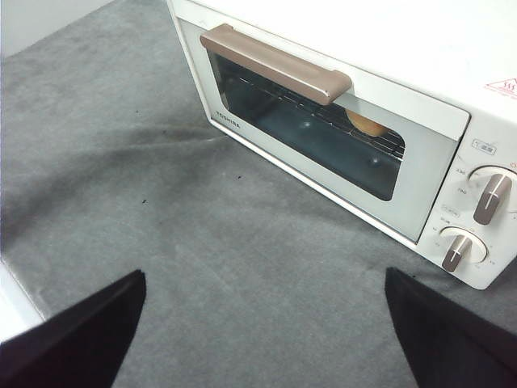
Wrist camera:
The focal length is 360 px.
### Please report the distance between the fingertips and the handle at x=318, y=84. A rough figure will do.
17 cm

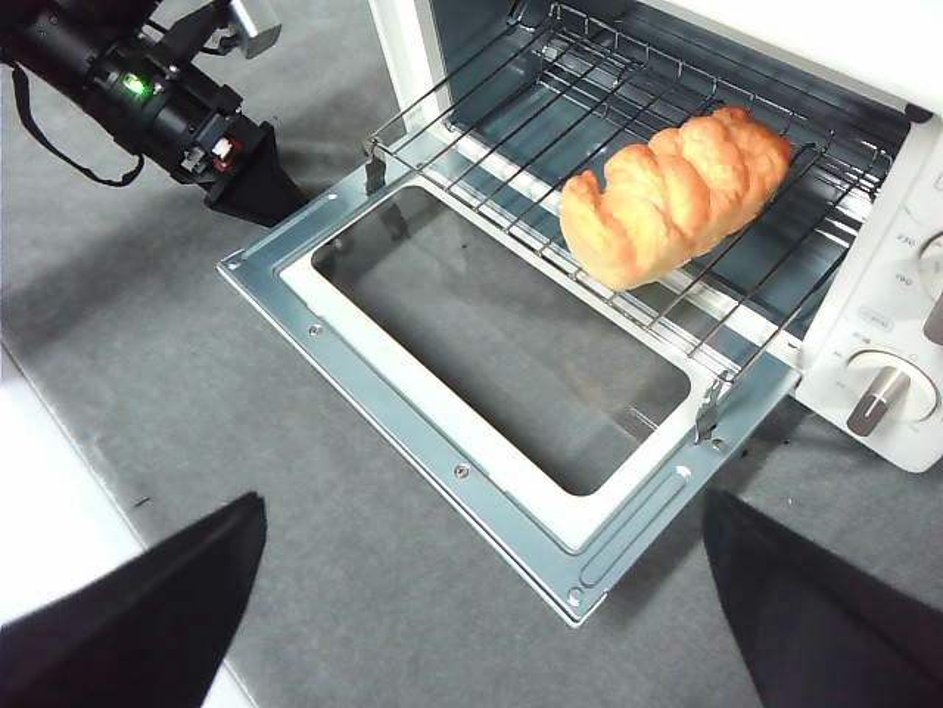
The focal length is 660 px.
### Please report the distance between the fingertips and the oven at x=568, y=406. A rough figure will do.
26 cm

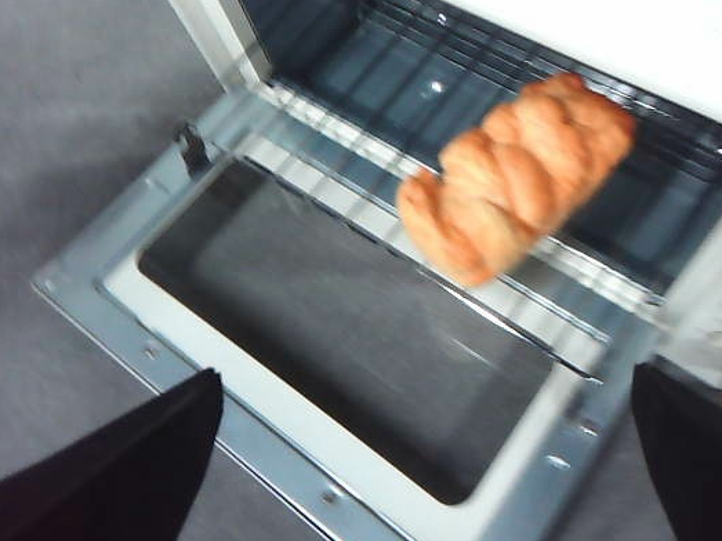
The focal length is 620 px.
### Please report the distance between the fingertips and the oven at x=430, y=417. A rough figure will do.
22 cm

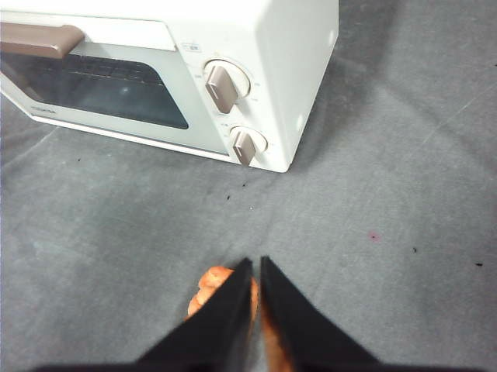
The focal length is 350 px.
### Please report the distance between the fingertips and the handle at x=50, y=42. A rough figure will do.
24 cm

